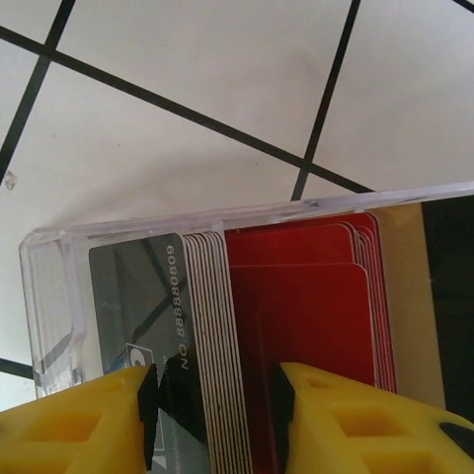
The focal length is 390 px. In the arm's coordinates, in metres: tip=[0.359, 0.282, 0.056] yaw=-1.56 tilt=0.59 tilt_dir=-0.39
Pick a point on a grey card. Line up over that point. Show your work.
Grey card: at (134, 305)
Going straight down, the gripper lands at: (215, 385)
Gap right in the picture ≈ -0.018 m
Gap up in the picture ≈ 0.019 m
Picture right, in the arm's axes = (cos(yaw), sin(yaw)) = (cos(-1.56), sin(-1.56)) = (0.011, -1.000)
Picture up, in the arm's axes = (-sin(yaw), cos(yaw)) = (1.000, 0.011)
Move = gap right × picture right + gap up × picture up = -0.018 × (0.011, -1.000) + 0.019 × (1.000, 0.011) = (0.019, 0.018) m
Target = tip + move = (0.359, 0.282) + (0.019, 0.018) = (0.378, 0.300) m
Distance to move = √(0.019² + 0.018²) = 0.026 m
Lined up before moving (within 0.02 m)? 0.026 ≥ 0.02, so no
